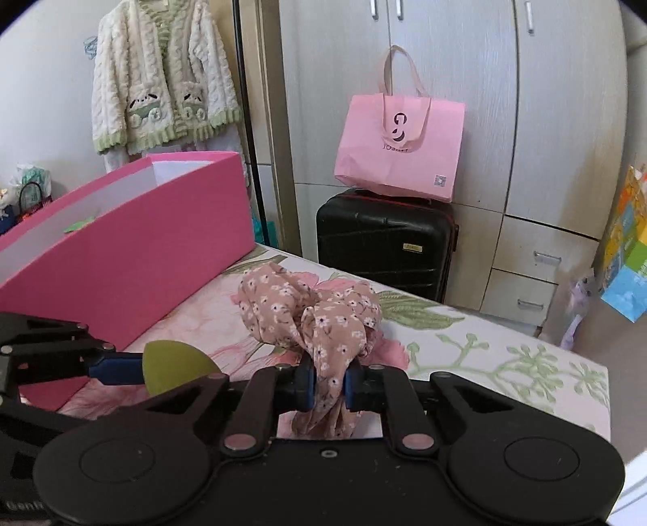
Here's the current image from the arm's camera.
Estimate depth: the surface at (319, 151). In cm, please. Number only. 90.4
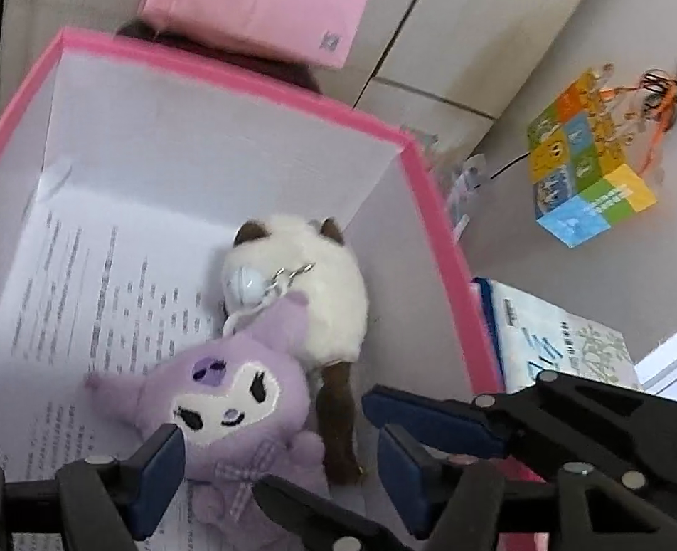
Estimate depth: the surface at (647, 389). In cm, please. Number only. 83.1
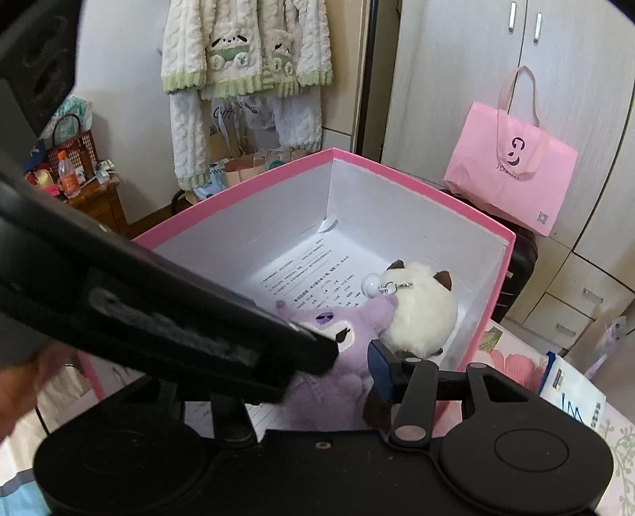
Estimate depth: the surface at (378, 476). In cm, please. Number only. 4.4
